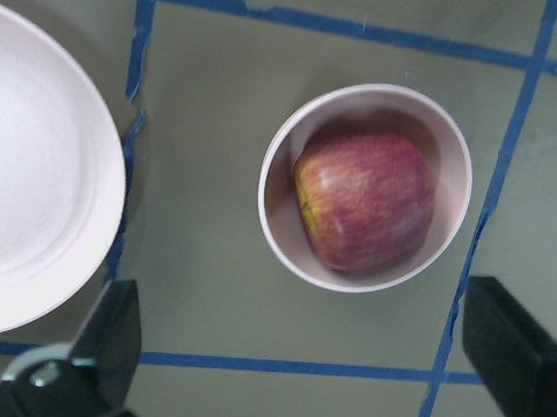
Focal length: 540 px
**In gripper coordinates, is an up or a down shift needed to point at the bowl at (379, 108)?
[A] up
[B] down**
A

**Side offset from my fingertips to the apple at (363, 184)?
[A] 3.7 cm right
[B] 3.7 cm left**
A

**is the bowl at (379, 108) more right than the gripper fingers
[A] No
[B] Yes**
B

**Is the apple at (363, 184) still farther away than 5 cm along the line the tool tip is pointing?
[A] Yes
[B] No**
A

